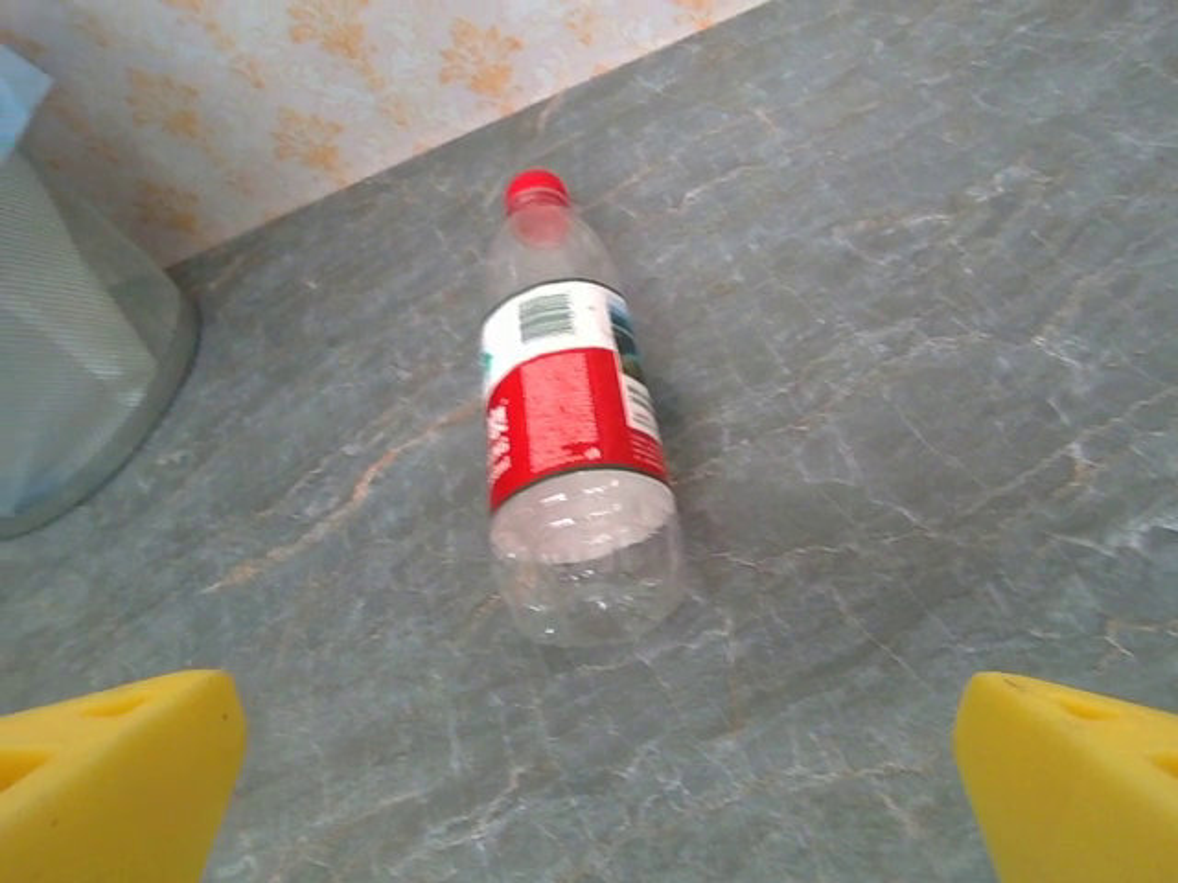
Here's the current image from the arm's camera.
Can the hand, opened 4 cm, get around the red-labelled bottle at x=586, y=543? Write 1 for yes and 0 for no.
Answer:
0
